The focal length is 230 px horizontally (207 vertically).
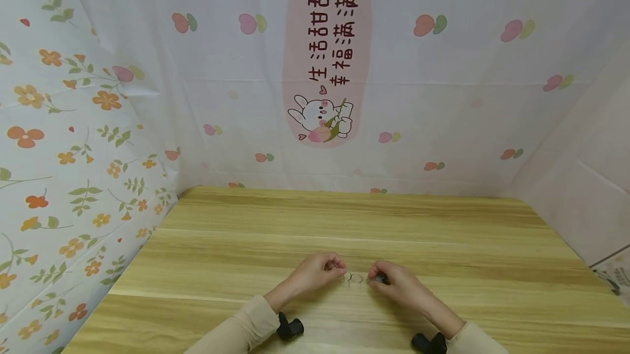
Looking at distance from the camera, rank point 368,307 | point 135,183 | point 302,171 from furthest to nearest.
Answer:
point 302,171 → point 135,183 → point 368,307

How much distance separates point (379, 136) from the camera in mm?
544

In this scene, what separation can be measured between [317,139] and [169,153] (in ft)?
1.18

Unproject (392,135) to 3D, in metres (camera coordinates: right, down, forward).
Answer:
(0.190, -0.110, 0.540)

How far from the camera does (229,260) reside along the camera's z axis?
0.52 metres

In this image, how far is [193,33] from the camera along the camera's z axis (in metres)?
0.43

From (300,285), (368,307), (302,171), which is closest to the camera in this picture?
(300,285)

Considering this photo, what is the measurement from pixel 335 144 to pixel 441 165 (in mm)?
284

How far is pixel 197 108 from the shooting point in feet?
1.75

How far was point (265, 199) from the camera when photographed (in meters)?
0.67

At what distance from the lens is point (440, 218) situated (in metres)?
0.60

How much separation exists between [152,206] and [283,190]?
1.104ft

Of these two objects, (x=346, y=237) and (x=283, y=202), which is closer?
(x=346, y=237)

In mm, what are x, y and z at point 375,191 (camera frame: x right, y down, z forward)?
(192, 48, 692)

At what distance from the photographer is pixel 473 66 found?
0.41 metres

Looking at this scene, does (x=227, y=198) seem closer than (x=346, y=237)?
No

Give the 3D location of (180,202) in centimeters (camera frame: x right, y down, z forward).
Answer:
(-37.1, 7.7, 65.6)

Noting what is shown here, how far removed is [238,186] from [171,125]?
0.846 feet

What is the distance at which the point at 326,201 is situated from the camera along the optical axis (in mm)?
666

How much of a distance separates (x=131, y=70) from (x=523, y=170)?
0.91 m

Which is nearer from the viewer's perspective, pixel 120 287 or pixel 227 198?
pixel 120 287

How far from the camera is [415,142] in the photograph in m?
0.55

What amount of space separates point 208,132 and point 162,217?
27.5cm
